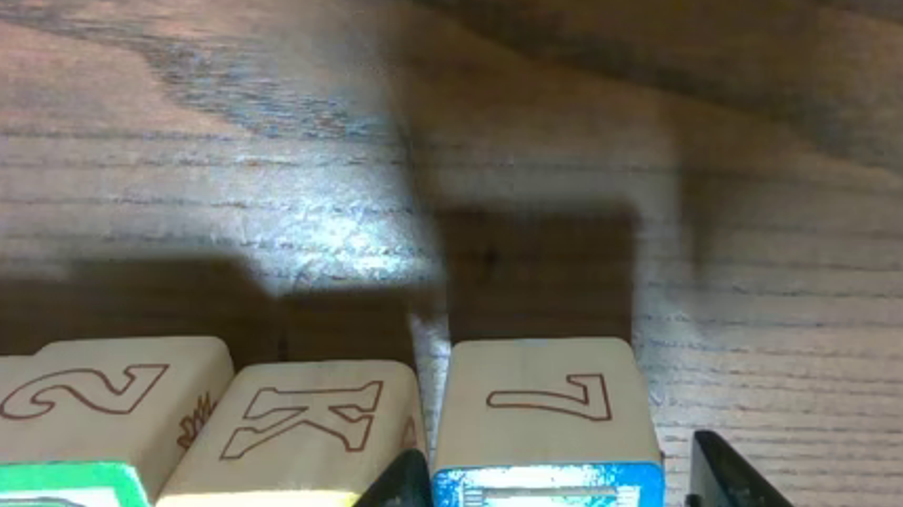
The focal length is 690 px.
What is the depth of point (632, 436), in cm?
9.1
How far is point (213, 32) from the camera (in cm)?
9.3
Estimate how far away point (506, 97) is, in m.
0.10
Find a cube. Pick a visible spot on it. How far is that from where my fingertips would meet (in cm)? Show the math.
Where the fingertips would meet: pixel (538, 501), depth: about 9.5 cm
Cube: pixel (550, 468), depth: about 8.6 cm
Forward = object depth - fingertip depth = 8.6 - 9.5 = -0.9 cm
Right of the fingertips: about 0.1 cm
Down from the fingertips: about -0.8 cm
Distance = sqrt(forward^2 + right^2 + down^2) = sqrt((-0.9)^2 + 0.1^2 + (-0.8)^2) = 1.2 cm
